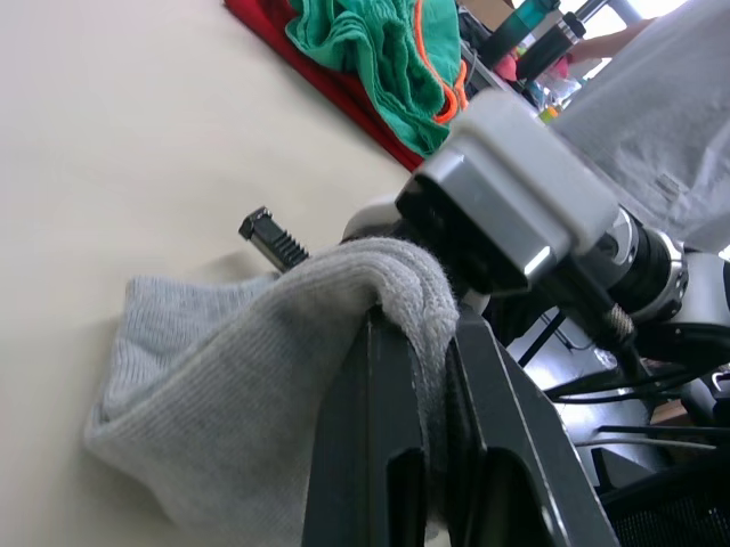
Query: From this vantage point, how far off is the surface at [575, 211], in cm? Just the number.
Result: 10.1
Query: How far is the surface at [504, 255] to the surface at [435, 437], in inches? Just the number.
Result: 1.9
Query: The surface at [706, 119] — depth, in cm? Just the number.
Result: 71.9
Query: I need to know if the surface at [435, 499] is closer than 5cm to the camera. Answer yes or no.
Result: No.
